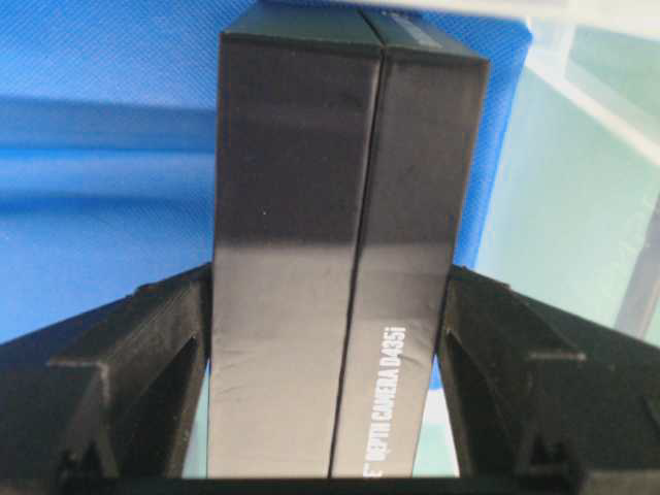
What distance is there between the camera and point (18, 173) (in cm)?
23.0

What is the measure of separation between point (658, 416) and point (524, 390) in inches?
1.00

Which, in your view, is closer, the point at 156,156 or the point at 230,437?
the point at 230,437

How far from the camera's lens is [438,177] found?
129 mm

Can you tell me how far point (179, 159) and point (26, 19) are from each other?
0.062 m

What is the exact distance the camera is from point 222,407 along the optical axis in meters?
0.152

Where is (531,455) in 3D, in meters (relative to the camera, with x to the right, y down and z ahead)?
(0.031, 0.030, 0.101)

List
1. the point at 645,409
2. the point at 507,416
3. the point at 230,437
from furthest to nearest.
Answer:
the point at 230,437 → the point at 507,416 → the point at 645,409

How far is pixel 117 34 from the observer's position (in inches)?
8.07

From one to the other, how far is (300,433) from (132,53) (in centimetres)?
12.8

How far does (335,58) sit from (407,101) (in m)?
0.015

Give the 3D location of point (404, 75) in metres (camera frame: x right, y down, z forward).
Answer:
(0.014, -0.032, 0.119)

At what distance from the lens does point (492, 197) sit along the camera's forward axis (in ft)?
0.757

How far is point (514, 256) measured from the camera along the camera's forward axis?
22.3cm

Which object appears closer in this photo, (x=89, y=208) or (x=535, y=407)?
(x=535, y=407)

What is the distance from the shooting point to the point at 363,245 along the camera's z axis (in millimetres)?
135

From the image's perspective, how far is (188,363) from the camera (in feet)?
0.447

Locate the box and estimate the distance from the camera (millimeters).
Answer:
[341,259], 136 millimeters
